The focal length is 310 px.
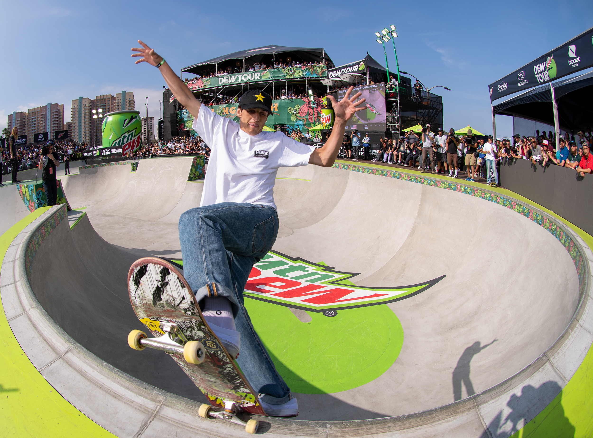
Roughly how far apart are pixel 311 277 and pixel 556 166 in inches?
224

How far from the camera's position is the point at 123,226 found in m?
12.1

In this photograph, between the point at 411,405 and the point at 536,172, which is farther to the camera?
the point at 536,172

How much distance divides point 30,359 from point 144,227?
11062mm

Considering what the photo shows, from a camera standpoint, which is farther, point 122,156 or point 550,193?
point 122,156

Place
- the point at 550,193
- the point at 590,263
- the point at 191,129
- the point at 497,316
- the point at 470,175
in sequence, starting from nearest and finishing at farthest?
the point at 590,263 < the point at 497,316 < the point at 550,193 < the point at 470,175 < the point at 191,129

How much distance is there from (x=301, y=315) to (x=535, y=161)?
20.7 ft

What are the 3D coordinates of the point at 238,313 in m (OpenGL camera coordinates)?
(-0.32, -0.52, -1.71)

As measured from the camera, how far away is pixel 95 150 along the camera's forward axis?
25578 millimetres

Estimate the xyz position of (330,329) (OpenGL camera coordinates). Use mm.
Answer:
(619, -1992, -5652)

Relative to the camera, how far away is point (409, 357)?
16.1 ft

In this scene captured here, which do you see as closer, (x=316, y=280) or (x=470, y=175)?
(x=316, y=280)

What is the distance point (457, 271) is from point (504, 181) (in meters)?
3.86

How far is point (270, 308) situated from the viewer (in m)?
6.45

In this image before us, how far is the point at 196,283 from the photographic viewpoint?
161 centimetres

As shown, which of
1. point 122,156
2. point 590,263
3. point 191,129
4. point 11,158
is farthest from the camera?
point 191,129

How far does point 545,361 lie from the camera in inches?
70.1

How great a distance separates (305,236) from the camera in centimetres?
1065

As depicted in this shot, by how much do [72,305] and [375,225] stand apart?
26.3ft

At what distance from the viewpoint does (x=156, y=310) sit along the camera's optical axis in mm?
1510

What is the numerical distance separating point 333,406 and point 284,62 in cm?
4411

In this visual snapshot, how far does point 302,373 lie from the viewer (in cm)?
461

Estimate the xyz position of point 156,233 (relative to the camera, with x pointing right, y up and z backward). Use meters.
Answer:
(-4.94, -0.53, -11.05)
